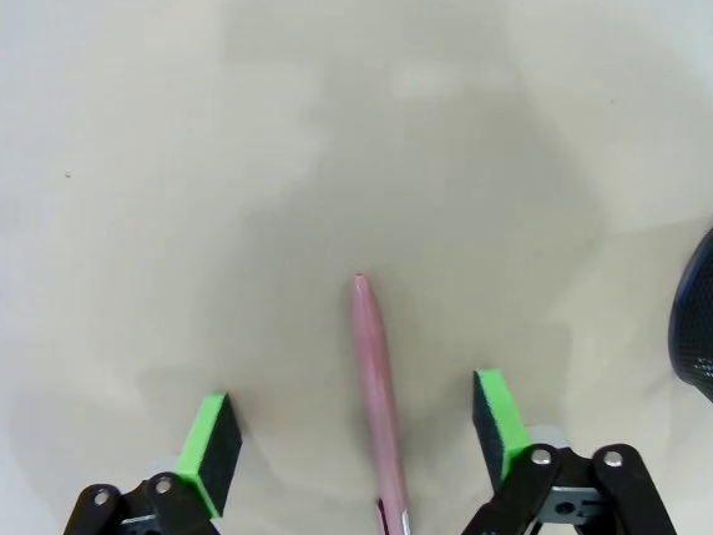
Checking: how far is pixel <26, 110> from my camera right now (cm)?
Roughly 12 centimetres.
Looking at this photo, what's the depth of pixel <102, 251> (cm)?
Approximately 13 centimetres.
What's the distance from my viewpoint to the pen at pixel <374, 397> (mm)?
Looks like 147 millimetres.
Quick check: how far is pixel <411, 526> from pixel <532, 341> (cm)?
Just about 10 centimetres.
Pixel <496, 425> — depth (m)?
Somewhere near 0.11 metres.
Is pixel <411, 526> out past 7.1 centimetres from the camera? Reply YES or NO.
YES.
